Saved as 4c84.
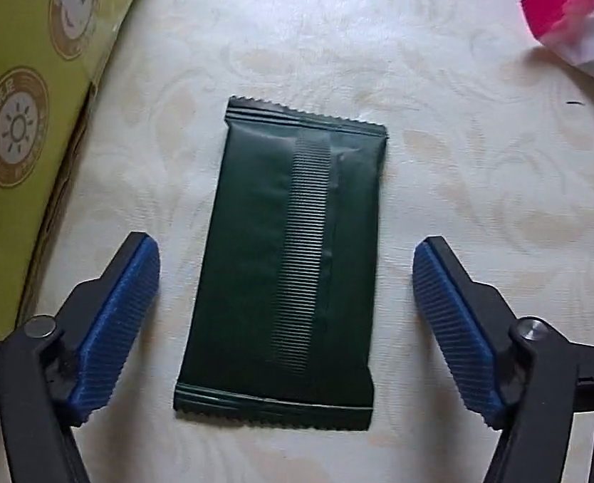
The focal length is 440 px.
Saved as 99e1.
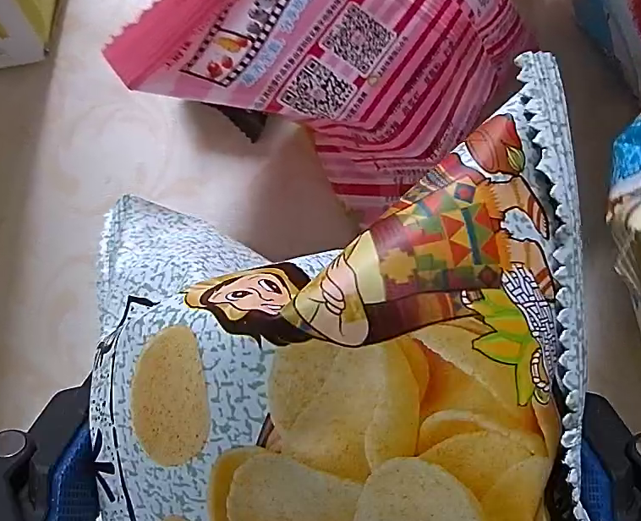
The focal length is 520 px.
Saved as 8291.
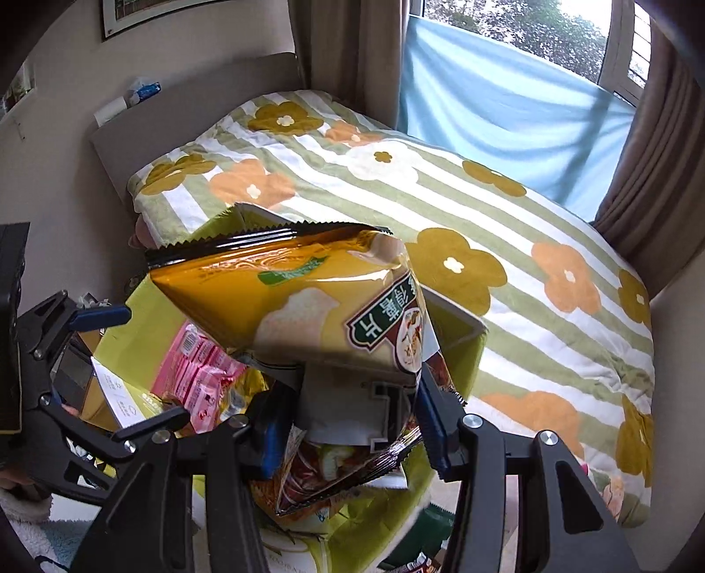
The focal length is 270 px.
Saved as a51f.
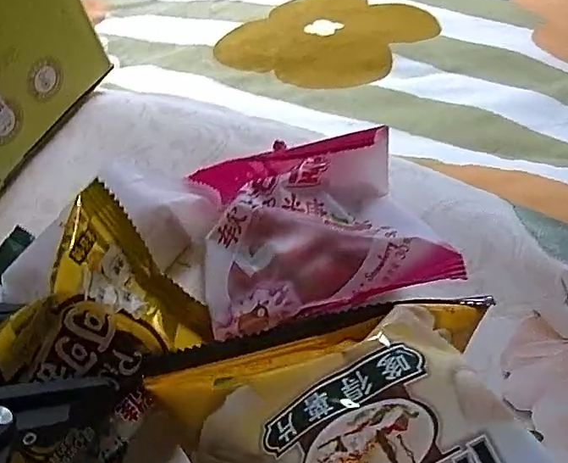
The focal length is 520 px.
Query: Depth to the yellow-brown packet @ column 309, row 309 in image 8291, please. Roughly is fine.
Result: 7 centimeters
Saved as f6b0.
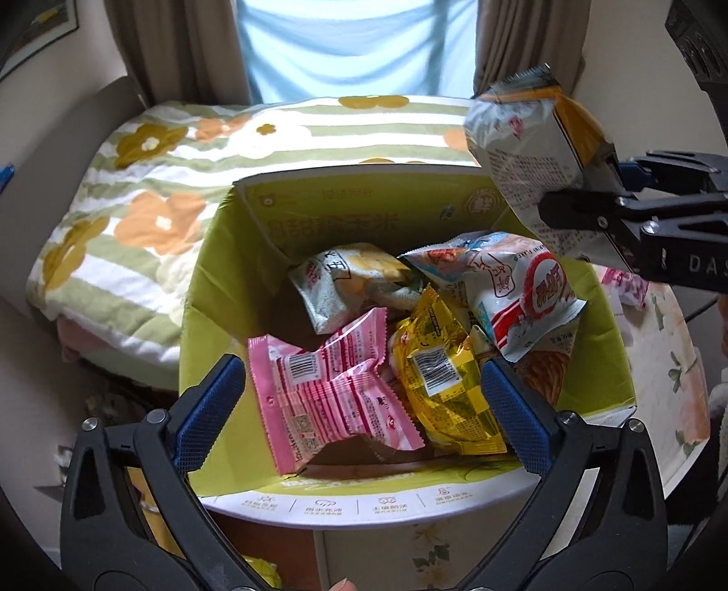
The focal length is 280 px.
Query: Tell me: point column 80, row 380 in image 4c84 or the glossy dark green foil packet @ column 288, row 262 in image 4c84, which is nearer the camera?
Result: point column 80, row 380 in image 4c84
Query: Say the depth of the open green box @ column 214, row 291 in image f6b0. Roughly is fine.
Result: 19 centimeters
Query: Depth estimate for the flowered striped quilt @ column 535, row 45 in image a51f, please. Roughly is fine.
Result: 58 centimeters
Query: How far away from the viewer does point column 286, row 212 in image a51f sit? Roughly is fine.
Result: 20 centimeters
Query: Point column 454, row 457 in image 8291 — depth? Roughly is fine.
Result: 6 centimeters
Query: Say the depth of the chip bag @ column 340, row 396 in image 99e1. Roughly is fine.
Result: 8 centimeters
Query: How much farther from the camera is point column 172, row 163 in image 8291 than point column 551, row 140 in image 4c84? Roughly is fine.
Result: 56 centimeters
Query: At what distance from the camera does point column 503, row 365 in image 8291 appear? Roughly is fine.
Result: 48 centimeters
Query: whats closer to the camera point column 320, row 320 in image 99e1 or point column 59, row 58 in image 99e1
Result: point column 320, row 320 in image 99e1
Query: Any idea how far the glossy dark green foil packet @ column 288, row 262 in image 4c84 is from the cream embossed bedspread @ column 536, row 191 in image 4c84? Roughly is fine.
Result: 9 centimeters
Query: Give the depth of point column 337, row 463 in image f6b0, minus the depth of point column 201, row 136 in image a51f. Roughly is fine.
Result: -8 centimeters
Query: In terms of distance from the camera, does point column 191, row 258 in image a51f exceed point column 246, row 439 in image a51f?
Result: yes
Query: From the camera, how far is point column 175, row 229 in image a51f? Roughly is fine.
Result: 23 centimeters
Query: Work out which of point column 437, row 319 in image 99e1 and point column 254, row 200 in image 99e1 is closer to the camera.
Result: point column 437, row 319 in image 99e1
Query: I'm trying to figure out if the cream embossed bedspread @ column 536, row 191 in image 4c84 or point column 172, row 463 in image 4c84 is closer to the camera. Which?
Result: point column 172, row 463 in image 4c84
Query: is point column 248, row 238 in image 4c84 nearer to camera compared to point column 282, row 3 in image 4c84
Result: yes
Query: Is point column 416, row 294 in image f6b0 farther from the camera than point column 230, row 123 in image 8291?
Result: no
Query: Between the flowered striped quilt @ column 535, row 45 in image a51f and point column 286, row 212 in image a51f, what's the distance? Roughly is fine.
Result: 55 centimeters
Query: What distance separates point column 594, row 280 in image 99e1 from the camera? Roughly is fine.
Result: 19 centimeters
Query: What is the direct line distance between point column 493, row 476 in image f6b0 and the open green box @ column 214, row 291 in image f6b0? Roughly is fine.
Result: 24 centimeters
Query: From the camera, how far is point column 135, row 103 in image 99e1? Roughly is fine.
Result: 19 centimeters
